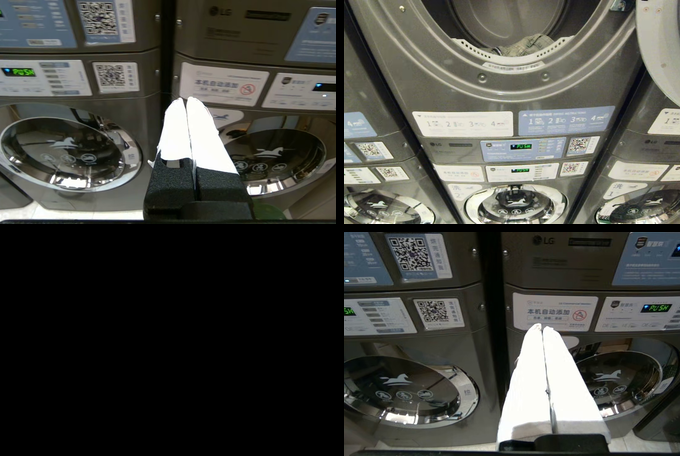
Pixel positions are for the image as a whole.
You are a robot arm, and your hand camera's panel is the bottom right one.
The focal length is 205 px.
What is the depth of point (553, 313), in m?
0.479
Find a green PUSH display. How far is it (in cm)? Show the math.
Position in the image: (656, 308)
Endpoints: (642, 308), (670, 308)
Size in the image = 670 - 642 = 28 px
Actual size ≈ 6.8 cm
Distance from the camera = focal length · actual size / size in the image = 205 · 6.8 / 28 = 49.8 cm
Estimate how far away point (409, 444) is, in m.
1.067
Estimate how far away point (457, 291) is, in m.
0.440
